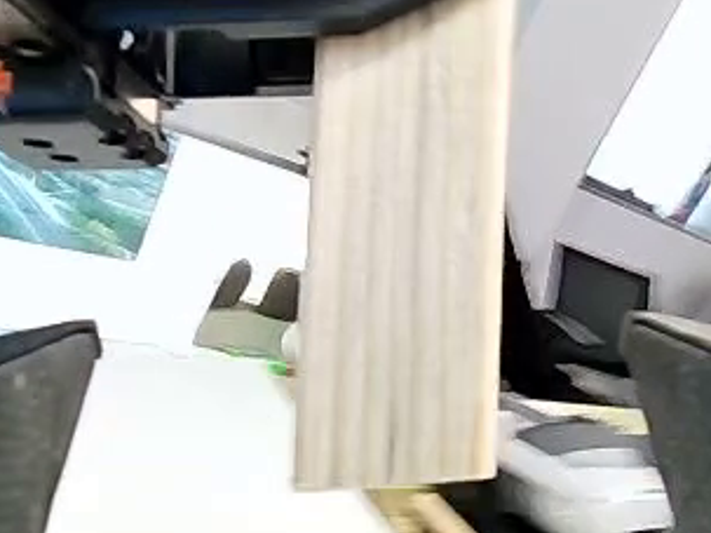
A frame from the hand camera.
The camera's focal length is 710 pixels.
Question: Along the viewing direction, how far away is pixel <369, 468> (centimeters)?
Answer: 13.9 centimetres

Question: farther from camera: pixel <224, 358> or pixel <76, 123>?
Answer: Pixel <224, 358>

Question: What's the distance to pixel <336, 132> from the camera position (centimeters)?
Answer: 14.7 centimetres

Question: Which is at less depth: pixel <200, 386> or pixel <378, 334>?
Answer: Pixel <378, 334>

